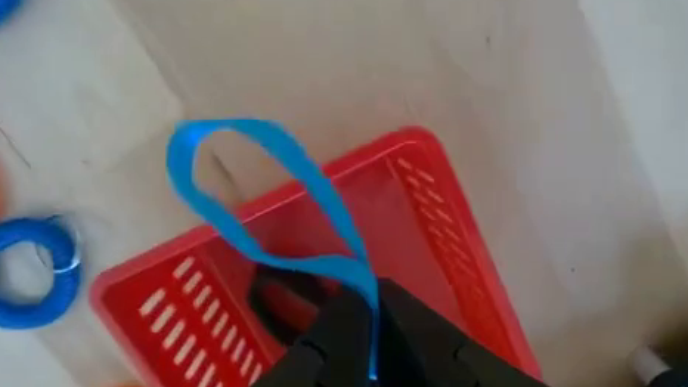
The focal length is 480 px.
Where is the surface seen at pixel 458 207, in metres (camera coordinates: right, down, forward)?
(0.031, 0.004, 0.132)

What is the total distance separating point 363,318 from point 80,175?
0.505 feet

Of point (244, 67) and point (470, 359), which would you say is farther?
point (244, 67)

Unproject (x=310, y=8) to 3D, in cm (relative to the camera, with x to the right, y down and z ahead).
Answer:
(-1.2, -6.5, 17.1)

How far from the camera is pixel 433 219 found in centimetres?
17.1

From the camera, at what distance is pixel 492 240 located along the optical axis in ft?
0.644

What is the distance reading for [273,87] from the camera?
7.04 inches

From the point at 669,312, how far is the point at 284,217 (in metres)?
0.169

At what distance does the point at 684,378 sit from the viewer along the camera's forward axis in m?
0.189

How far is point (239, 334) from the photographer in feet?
0.649

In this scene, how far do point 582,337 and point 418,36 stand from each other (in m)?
0.146

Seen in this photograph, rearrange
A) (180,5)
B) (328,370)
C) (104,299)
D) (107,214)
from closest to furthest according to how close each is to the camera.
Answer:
1. (328,370)
2. (104,299)
3. (180,5)
4. (107,214)

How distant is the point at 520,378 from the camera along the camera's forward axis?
6.3 centimetres

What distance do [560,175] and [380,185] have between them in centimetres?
7.0

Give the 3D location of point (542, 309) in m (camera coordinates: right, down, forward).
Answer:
(0.085, 0.050, 0.205)

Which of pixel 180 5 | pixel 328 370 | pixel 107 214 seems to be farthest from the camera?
pixel 107 214

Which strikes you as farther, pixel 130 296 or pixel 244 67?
pixel 244 67

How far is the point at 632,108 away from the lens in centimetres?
18.2

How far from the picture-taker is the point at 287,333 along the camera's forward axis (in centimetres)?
19.8

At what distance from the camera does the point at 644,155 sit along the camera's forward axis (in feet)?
0.613

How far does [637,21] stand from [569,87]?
0.099ft

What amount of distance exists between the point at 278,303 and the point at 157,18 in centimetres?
11.9

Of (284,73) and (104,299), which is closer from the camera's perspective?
(104,299)
